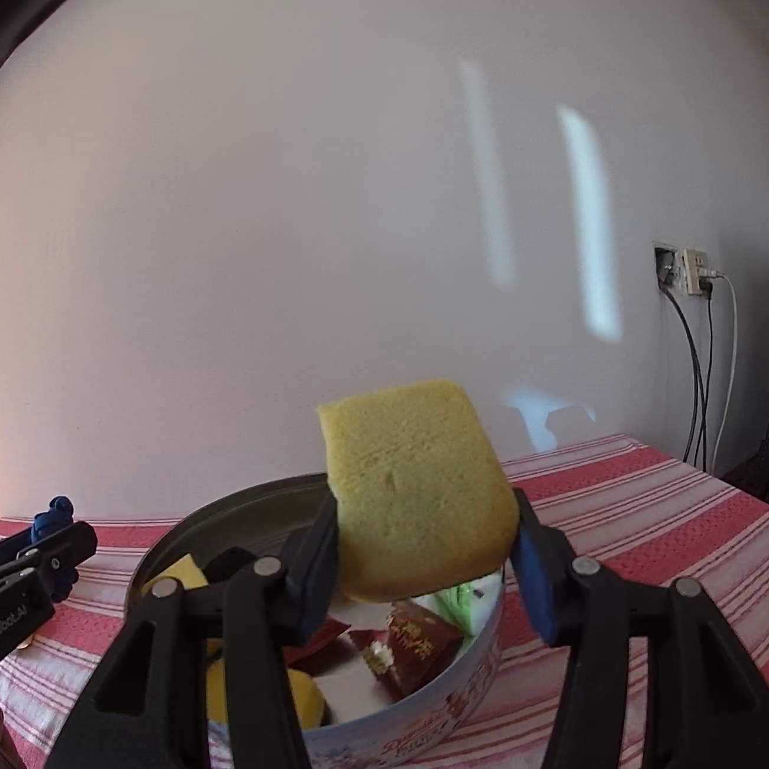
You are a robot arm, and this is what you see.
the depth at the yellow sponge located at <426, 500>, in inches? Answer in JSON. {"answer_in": 3.8}
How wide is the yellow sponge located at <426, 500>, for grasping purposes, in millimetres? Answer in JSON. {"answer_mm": 49}
